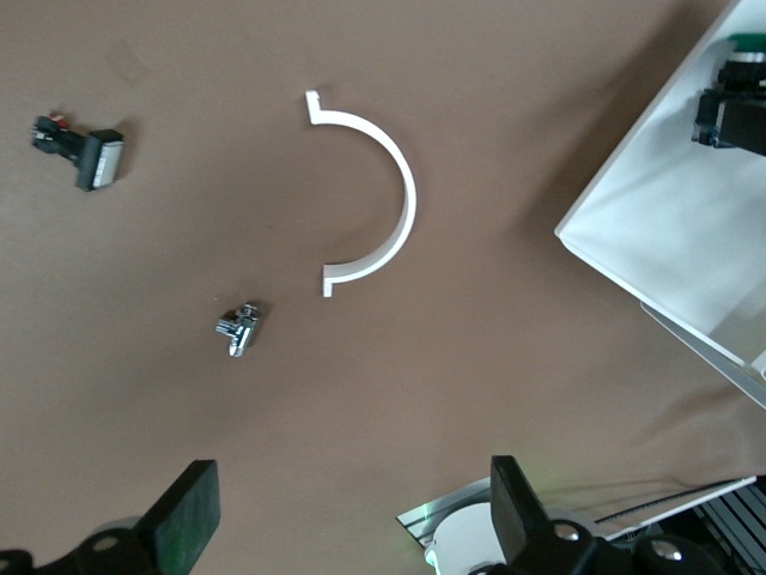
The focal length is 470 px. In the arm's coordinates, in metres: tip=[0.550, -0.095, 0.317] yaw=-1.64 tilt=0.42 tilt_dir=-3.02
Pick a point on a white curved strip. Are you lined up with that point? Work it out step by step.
White curved strip: at (336, 272)
Spot straight below the gripper: (344, 197)
Error right in the picture ≈ -0.013 m
Error up in the picture ≈ -0.073 m
Picture right, in the arm's axes = (cos(yaw), sin(yaw)) = (cos(-1.64), sin(-1.64)) = (-0.069, -0.998)
Picture up, in the arm's axes = (-sin(yaw), cos(yaw)) = (0.998, -0.069)
Move = error right × picture right + error up × picture up = -0.013 × (-0.069, -0.998) + (-0.073) × (0.998, -0.069) = (-0.072, 0.018) m
New position = tip + move = (0.550, -0.095) + (-0.072, 0.018) = (0.478, -0.077) m
Length of the move = √((-0.072)² + 0.018²) = 0.074 m
Lined up (within 0.02 m)? 0.074 ≥ 0.02, so no
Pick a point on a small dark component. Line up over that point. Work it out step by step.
Small dark component: at (93, 152)
Spot straight below the gripper: (344, 197)
Error right in the picture ≈ -0.203 m
Error up in the picture ≈ 0.057 m
Picture right, in the arm's axes = (cos(yaw), sin(yaw)) = (cos(-1.64), sin(-1.64)) = (-0.069, -0.998)
Picture up, in the arm's axes = (-sin(yaw), cos(yaw)) = (0.998, -0.069)
Move = error right × picture right + error up × picture up = -0.203 × (-0.069, -0.998) + 0.057 × (0.998, -0.069) = (0.071, 0.199) m
New position = tip + move = (0.550, -0.095) + (0.071, 0.199) = (0.621, 0.104) m
Length of the move = √(0.071² + 0.199²) = 0.211 m
Lined up already (within 0.02 m)? 0.211 ≥ 0.02, so no
